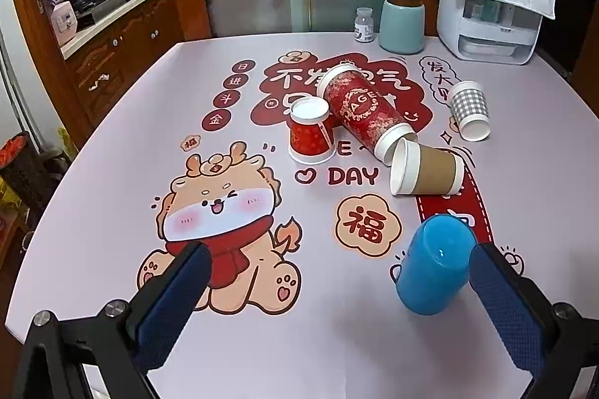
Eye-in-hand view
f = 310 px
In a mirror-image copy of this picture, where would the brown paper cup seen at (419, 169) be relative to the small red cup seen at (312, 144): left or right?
left

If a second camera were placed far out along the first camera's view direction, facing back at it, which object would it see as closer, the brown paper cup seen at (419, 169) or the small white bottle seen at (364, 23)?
the small white bottle

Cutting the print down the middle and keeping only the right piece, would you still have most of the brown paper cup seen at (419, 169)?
yes

